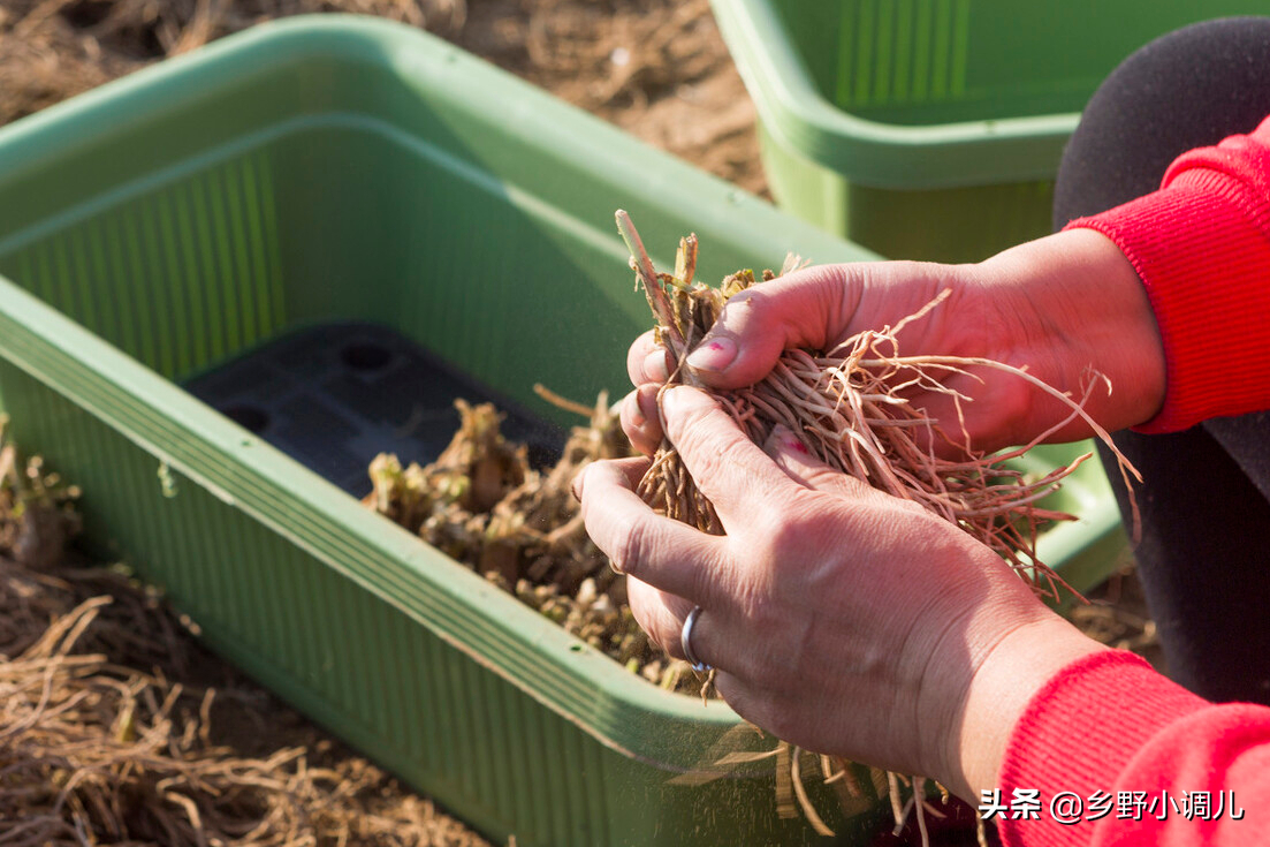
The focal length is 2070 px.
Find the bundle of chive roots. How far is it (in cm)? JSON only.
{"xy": [856, 439], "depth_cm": 70.0}
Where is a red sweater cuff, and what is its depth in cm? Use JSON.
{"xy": [1084, 739], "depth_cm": 58.4}
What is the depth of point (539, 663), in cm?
82.0
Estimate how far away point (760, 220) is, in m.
1.02
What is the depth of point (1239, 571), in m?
0.86
